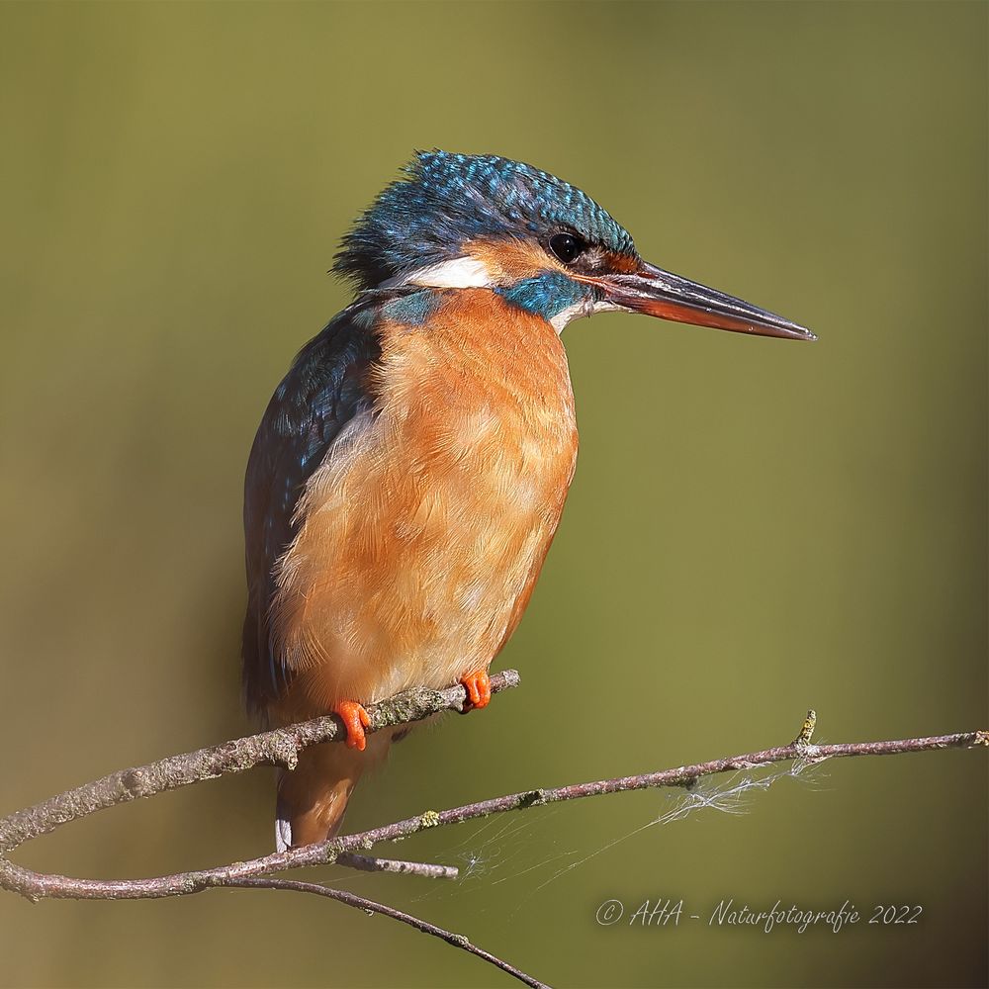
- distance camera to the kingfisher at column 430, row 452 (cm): 28.0
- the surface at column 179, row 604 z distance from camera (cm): 36.7
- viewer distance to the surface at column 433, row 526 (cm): 27.9
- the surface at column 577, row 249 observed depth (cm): 31.8
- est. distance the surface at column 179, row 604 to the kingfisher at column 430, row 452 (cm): 11.1
